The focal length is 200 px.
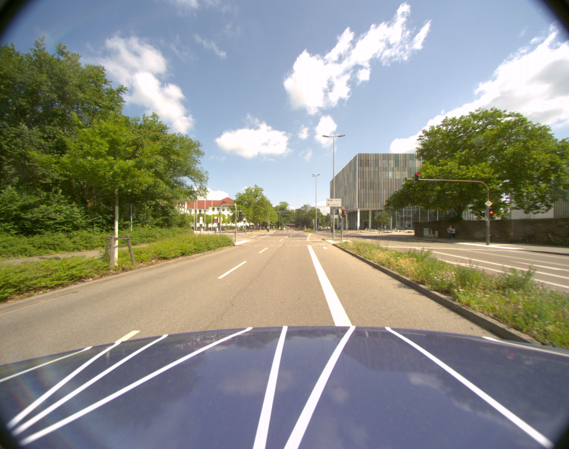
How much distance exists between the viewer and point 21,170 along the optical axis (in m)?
10.7

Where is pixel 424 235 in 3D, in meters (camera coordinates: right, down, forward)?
(21.27, 1.39, 30.52)

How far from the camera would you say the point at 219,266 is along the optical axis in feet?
27.9

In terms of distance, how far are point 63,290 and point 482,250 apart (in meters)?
22.2

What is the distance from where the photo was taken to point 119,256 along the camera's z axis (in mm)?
7516

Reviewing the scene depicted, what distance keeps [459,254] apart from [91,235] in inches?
896

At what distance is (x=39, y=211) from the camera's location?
32.8 feet

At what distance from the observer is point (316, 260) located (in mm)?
9217

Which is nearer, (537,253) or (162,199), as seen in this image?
(537,253)

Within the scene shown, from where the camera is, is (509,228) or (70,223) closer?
(70,223)

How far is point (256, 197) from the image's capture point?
53.1m

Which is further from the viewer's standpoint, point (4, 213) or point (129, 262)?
point (4, 213)

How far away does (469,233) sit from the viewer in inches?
929

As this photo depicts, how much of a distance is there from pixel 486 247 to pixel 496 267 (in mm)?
12899

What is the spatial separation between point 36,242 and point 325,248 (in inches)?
609

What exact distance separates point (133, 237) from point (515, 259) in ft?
76.2

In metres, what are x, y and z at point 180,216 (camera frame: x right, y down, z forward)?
(-12.20, -1.17, 23.26)

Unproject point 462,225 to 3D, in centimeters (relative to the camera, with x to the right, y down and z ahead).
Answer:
(2175, -10, 2456)

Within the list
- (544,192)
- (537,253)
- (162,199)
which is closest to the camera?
(537,253)

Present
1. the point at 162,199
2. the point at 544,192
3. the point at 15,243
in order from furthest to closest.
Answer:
the point at 544,192
the point at 162,199
the point at 15,243

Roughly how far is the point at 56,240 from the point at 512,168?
36314 mm

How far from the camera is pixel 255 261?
31.8ft

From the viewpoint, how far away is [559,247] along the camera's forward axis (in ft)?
51.6
